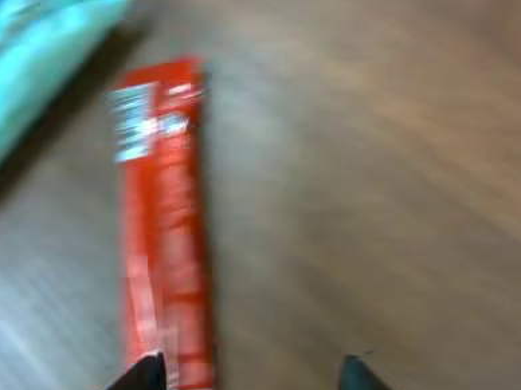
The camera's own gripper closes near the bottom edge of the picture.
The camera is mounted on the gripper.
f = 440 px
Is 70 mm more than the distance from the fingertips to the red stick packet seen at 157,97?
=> no
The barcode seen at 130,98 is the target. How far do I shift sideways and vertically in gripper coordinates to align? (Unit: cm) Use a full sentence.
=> To line the gripper up with the barcode seen at 130,98 in its own frame, it should move 4.8 cm left and 4.3 cm up.
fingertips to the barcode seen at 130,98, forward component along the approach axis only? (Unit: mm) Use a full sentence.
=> To be level with the barcode seen at 130,98, the gripper must still advance 102 mm.
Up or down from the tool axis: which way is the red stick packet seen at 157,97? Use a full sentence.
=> For pointing at the red stick packet seen at 157,97, the required vertical shift in the tool frame is up.
